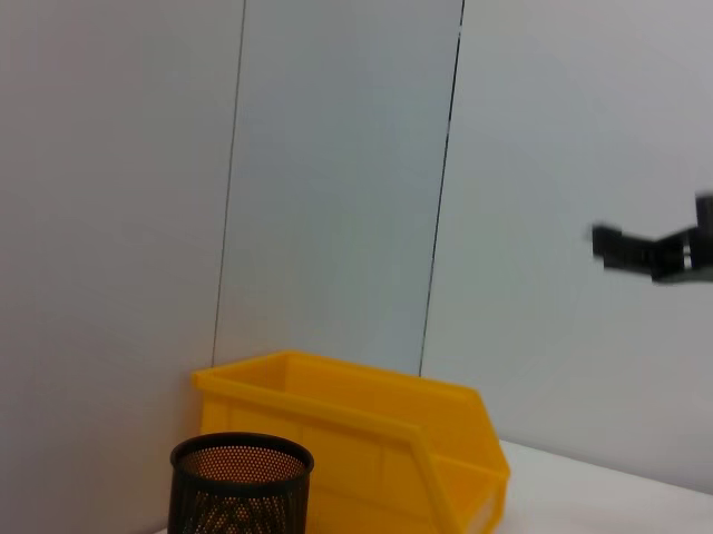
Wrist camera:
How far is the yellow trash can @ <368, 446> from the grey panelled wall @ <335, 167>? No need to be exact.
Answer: 31 cm
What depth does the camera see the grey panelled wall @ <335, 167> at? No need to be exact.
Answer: 67 cm
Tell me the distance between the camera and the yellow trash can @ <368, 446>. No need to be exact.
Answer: 45 cm
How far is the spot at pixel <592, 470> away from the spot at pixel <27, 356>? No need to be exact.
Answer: 61 cm
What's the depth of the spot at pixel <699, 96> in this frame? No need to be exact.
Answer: 74 cm
